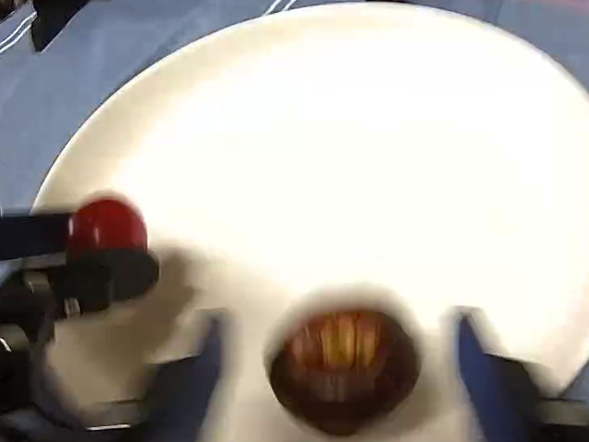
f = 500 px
(1) Tell me how far into the scene the white plate sits, measured from the camera.
Solution: 22.7 cm
(2) how wide the dark fruit located at (x=346, y=366) is?
Solution: 4.0 cm
(3) Guess how far the cherry tomato is from the lens.
Solution: 15.9 cm
